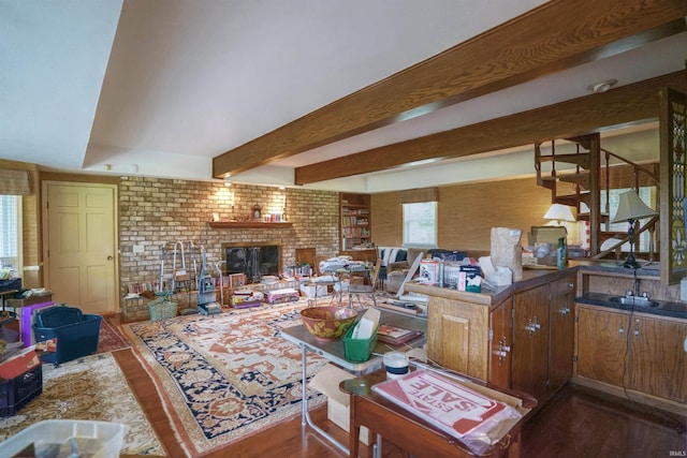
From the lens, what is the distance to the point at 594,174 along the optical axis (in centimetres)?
379

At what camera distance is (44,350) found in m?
3.40

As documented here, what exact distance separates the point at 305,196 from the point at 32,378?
5.56 meters

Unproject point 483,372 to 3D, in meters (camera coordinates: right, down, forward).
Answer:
(0.75, 0.77, 1.78)

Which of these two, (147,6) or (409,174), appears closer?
(147,6)

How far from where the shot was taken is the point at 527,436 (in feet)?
7.44

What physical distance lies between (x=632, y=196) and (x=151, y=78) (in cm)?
412

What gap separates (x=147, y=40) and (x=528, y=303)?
3.03m

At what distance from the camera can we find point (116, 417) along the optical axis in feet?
8.04

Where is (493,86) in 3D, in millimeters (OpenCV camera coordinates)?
(957, -913, 2113)

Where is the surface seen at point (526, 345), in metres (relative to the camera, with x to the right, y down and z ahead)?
(1.25, 0.80, 2.27)

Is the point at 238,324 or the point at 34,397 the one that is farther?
the point at 238,324

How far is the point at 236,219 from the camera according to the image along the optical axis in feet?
21.4

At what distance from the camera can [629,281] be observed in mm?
2930

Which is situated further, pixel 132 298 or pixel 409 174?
pixel 409 174

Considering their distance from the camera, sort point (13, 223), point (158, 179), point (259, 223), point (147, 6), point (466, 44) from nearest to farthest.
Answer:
1. point (147, 6)
2. point (466, 44)
3. point (13, 223)
4. point (158, 179)
5. point (259, 223)

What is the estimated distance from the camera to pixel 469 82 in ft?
7.08

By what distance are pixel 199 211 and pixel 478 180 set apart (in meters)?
5.17

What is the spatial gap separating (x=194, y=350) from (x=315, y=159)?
3.67m

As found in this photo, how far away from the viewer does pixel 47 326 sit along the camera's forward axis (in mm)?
3443

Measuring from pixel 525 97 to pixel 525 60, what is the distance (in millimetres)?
1480

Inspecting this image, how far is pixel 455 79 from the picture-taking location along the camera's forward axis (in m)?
2.24

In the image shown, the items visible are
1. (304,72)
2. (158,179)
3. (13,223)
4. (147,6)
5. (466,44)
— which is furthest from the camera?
(158,179)
